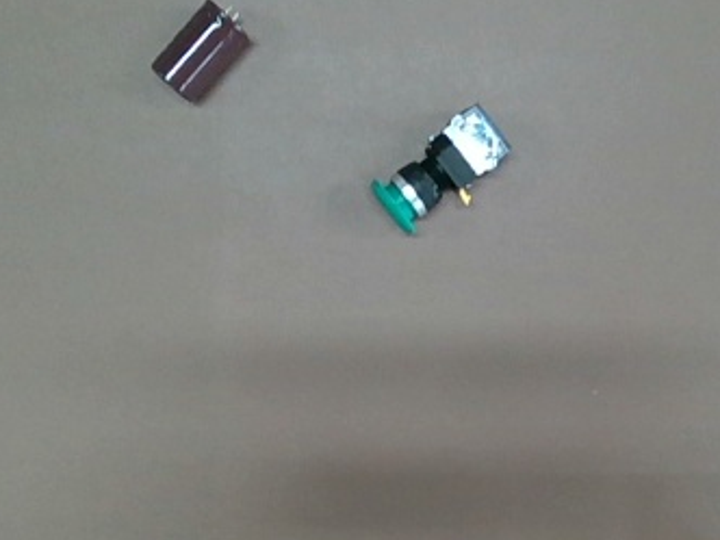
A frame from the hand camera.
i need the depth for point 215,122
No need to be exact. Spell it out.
Fifty-one centimetres
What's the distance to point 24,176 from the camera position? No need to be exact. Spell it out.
Fifty-two centimetres
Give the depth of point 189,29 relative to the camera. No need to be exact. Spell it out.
Forty-nine centimetres
